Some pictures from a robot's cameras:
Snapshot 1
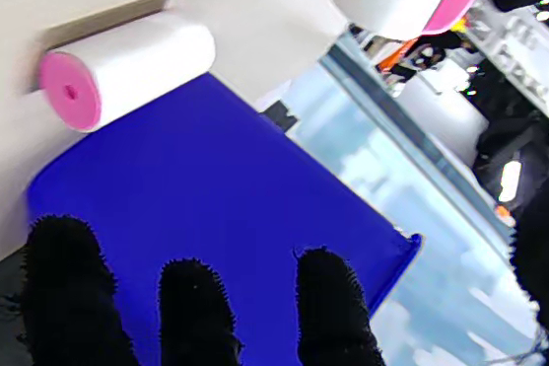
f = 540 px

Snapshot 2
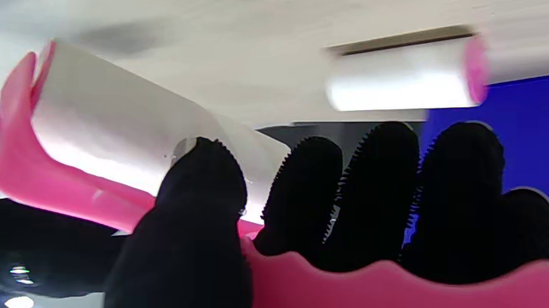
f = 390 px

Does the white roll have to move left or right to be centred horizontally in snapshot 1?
Right.
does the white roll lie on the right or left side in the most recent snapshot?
Right.
